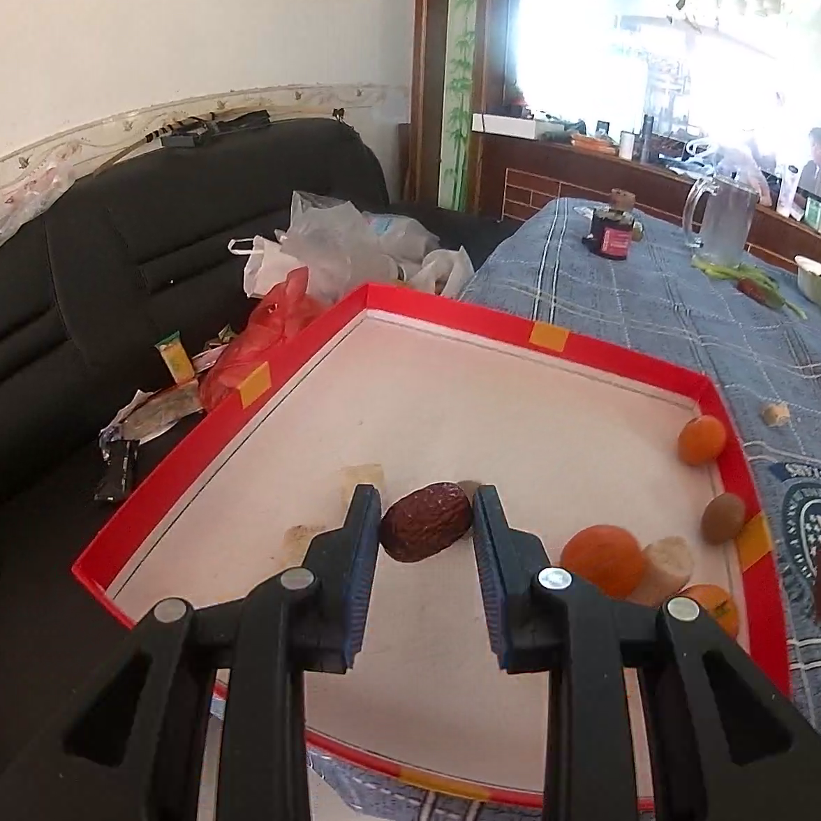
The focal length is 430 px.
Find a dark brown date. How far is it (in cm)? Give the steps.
Pixel: (427, 521)
Edge pixels: (411, 492), (441, 552)
Apparent size = sqrt((441 - 411)^2 + (552 - 492)^2) = 67 px
Physical size: about 1.9 cm
Depth = focal length * physical size / apparent size = 430 * 1.9 / 67 = 12.2 cm
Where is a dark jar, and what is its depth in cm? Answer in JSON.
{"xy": [612, 232], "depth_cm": 48.8}
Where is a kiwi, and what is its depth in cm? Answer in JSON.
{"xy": [724, 518], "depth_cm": 16.6}
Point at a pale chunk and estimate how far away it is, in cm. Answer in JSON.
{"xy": [668, 563], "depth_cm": 13.7}
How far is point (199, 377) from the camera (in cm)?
79.8
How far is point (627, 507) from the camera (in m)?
0.192
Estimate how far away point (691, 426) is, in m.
0.216
